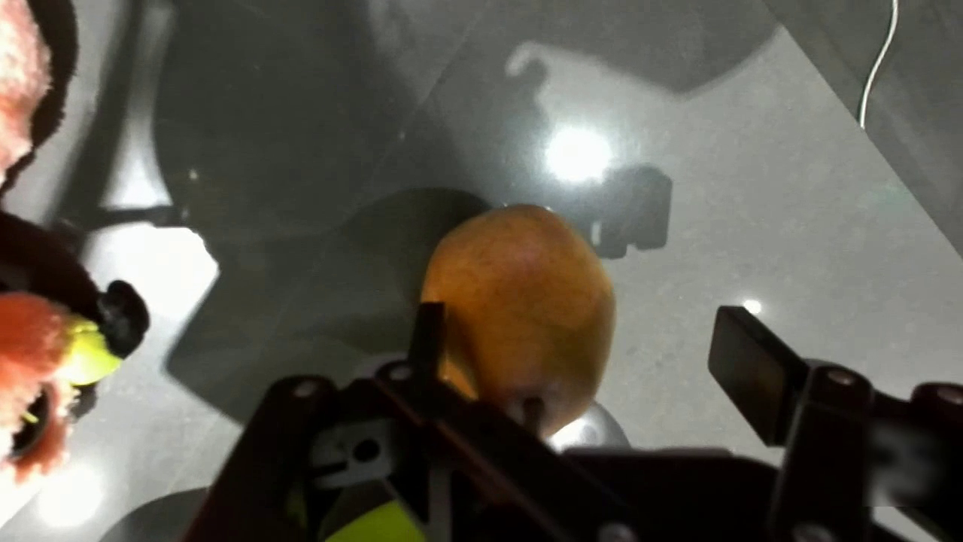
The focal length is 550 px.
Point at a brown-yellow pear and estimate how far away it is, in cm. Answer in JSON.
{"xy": [516, 277], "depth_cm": 15.1}
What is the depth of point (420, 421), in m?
0.099
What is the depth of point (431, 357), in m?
0.127
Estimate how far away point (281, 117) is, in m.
0.175
